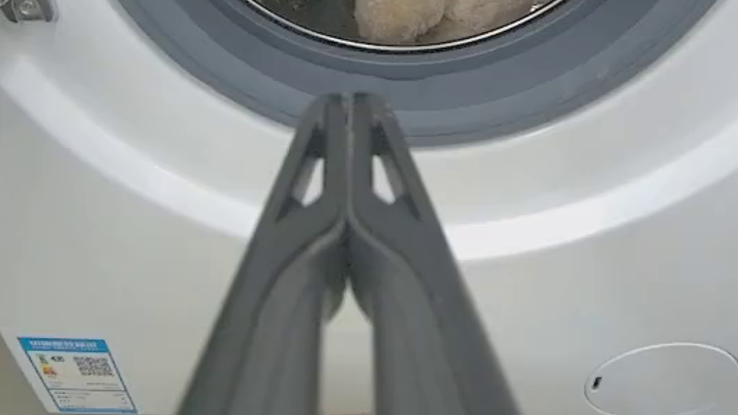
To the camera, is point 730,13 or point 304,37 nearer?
point 730,13

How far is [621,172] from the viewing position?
42.2 centimetres

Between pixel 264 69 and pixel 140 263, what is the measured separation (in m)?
0.17

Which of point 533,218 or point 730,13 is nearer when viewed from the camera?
point 730,13

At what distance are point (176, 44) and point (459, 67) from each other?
0.18 meters

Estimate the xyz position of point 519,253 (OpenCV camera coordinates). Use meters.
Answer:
(0.093, 0.028, 0.446)

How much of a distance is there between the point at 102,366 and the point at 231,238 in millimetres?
197

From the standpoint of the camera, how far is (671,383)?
0.56m

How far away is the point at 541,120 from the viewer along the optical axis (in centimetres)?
39.3

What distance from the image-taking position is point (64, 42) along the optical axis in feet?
1.20

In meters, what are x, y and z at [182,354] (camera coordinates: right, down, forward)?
(-0.142, 0.108, 0.541)

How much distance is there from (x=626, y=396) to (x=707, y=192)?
0.23m

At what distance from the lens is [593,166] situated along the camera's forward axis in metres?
0.42

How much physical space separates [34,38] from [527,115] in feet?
0.91

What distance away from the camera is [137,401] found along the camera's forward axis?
1.963 ft

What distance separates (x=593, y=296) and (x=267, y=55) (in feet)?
0.88

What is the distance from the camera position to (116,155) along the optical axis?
41.1 cm

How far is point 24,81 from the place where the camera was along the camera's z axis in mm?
373

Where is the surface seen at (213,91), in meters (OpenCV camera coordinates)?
(-0.092, -0.067, 0.391)

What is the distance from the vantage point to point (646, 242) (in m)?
0.44
